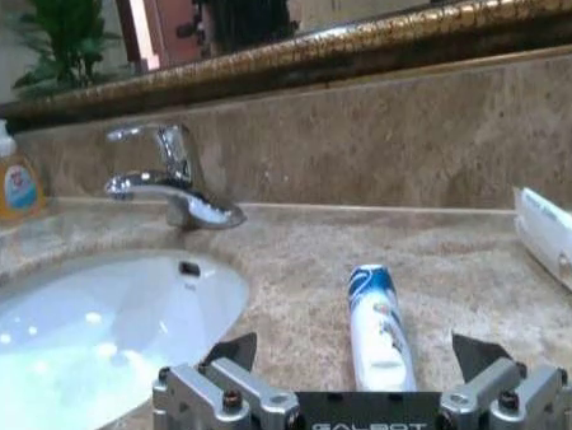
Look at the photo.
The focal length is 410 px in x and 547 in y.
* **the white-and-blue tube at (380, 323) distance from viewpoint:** 24.8 centimeters
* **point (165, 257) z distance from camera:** 57.3 centimeters
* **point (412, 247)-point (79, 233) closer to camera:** Point (412, 247)
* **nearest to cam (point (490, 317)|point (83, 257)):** Point (490, 317)
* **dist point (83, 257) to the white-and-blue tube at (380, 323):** 51.3 centimeters
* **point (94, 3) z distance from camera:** 121.0 centimeters
